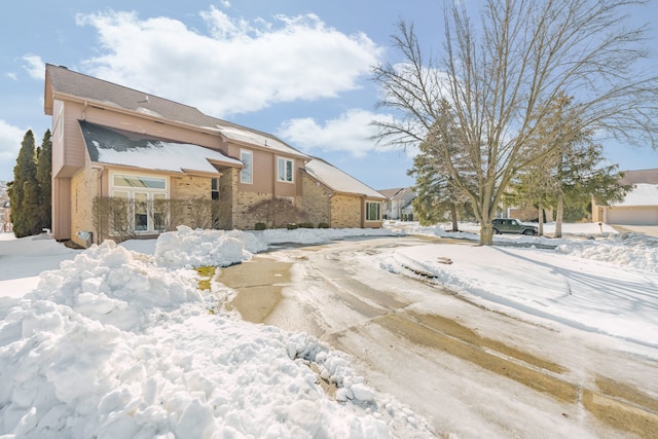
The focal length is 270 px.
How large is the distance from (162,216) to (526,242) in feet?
62.2

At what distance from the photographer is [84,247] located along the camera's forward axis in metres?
10.8

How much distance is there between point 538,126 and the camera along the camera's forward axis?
29.8 ft

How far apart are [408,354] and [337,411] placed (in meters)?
1.38

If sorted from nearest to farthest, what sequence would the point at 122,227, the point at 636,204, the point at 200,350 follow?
the point at 200,350, the point at 122,227, the point at 636,204

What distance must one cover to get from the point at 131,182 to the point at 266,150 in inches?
345

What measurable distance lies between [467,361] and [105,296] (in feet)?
14.7

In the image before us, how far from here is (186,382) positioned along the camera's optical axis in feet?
7.09

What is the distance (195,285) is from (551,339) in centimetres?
586

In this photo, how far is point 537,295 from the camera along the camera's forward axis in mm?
5176

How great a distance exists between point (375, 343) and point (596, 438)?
6.57 feet

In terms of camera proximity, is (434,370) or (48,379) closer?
(48,379)

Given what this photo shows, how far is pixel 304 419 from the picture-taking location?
2000 mm

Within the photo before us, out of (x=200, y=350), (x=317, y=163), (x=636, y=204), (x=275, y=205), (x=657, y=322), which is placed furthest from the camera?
(x=636, y=204)

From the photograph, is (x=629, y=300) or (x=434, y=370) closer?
(x=434, y=370)

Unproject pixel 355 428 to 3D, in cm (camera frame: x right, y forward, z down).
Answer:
(19, 198, 151)

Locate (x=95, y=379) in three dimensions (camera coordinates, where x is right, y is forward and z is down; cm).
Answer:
(-170, 198, 116)

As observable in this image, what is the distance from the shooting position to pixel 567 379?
2838 mm

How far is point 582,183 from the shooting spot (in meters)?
18.4

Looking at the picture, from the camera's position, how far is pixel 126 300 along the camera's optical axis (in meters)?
3.78

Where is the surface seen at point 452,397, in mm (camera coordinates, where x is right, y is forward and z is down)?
(1132, 2496, 1625)

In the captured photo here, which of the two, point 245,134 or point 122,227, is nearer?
point 122,227

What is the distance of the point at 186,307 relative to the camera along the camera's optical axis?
4078 mm
